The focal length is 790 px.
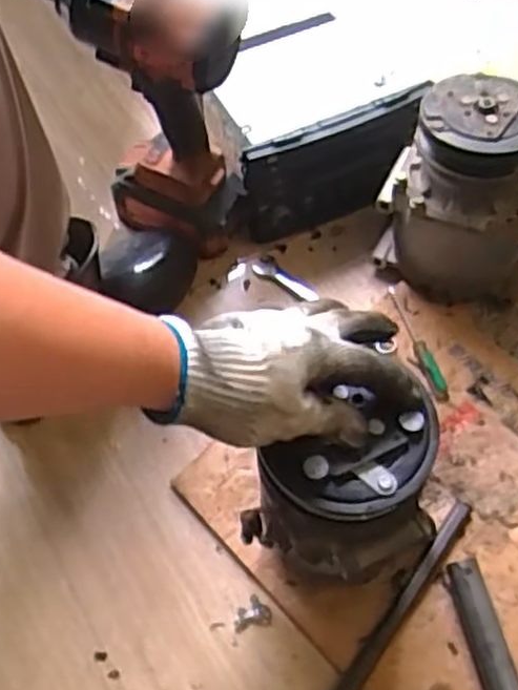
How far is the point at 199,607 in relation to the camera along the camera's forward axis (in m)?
0.648

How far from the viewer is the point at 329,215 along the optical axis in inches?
33.64

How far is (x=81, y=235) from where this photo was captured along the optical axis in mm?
642

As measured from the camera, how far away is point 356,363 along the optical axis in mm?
476

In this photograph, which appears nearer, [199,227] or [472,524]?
[472,524]

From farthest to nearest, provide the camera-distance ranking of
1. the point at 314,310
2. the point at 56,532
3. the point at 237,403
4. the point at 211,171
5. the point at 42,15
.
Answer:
the point at 42,15, the point at 211,171, the point at 56,532, the point at 314,310, the point at 237,403

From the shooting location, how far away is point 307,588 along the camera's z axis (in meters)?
0.655

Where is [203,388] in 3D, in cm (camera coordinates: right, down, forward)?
(-3.0, 2.3, 43.0)

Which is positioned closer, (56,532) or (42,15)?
(56,532)

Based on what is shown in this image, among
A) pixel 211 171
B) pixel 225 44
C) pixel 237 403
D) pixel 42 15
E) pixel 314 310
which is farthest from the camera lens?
pixel 42 15

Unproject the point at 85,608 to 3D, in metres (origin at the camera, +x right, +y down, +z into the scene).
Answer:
(-0.141, 0.214, 0.649)

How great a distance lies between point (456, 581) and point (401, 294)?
0.953 ft

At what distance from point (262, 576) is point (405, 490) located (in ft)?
0.694

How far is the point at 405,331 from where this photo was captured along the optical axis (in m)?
0.768

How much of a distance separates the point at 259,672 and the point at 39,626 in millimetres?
179

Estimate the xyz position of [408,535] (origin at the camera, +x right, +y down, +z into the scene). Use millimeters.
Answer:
(100, 127, 540)

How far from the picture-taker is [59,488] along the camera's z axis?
0.697 meters

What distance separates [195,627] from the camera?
0.641 metres

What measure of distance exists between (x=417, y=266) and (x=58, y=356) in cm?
46.4

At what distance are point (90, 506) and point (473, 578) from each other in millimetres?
320

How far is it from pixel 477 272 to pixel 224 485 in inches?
12.24

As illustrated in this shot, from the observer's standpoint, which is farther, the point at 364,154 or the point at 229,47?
the point at 364,154

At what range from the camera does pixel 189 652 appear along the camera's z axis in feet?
2.074
